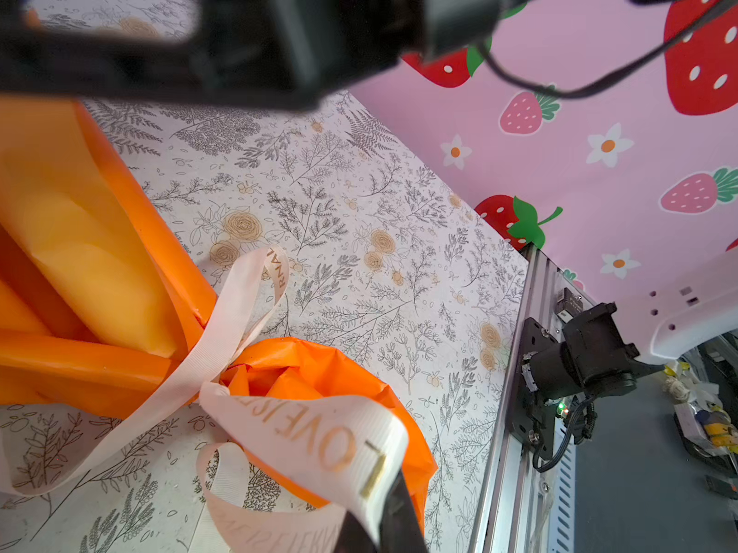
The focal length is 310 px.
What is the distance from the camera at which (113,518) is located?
0.20 metres

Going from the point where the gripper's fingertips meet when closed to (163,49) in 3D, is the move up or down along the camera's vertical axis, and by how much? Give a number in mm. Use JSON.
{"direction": "up", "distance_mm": 91}

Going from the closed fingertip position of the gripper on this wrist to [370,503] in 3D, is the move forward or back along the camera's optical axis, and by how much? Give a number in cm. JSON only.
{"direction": "back", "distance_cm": 2.3}

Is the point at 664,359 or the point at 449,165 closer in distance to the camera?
the point at 664,359

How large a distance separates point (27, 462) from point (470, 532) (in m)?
0.35

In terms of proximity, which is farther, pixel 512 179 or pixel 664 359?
pixel 512 179

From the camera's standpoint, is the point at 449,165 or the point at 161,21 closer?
the point at 161,21

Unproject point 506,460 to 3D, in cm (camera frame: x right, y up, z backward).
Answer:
(16.2, -20.4, -35.0)

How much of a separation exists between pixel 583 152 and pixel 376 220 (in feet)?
1.26

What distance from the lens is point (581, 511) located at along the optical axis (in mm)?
359

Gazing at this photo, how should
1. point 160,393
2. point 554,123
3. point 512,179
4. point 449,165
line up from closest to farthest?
point 160,393, point 554,123, point 512,179, point 449,165

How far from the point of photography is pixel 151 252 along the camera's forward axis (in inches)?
7.69

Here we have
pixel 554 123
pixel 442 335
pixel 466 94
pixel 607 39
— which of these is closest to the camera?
pixel 442 335

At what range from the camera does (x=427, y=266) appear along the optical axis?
45.7 cm

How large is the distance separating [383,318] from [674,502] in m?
0.54

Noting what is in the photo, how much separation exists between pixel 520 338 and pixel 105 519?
494 millimetres

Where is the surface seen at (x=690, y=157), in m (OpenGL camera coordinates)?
(0.494, 0.171, -0.465)

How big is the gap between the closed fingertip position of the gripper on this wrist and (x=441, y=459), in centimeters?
26.7

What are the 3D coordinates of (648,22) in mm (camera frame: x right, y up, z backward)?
(378, 320, -419)

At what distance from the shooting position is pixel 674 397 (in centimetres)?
59.3

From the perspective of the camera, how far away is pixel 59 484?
0.19m

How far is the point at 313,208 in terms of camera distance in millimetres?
411

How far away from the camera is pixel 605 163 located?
519 mm

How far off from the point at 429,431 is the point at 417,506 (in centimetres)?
11.1

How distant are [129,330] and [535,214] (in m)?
0.66

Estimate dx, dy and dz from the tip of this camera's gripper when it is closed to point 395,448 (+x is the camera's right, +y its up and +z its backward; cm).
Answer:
(0.5, 1.0, 0.7)

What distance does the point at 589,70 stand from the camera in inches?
18.51
